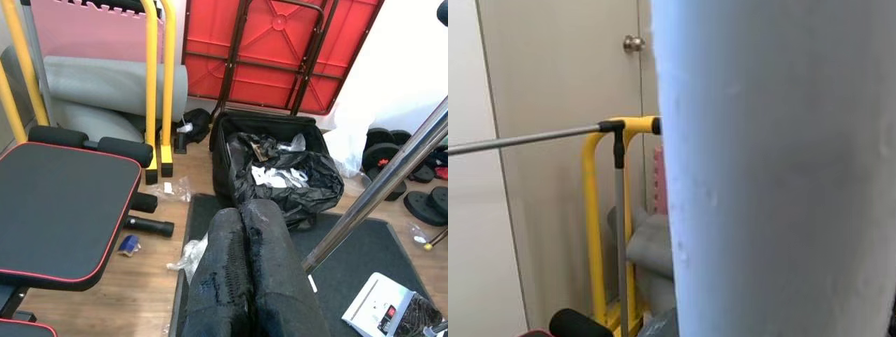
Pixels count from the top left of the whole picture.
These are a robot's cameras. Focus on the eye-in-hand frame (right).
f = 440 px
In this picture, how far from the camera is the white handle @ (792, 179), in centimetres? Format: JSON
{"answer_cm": 4.4}
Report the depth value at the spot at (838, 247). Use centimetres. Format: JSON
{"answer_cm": 4.6}
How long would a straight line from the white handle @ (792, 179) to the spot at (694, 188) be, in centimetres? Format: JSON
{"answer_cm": 1.1}
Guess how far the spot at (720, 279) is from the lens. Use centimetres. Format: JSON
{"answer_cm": 5.1}
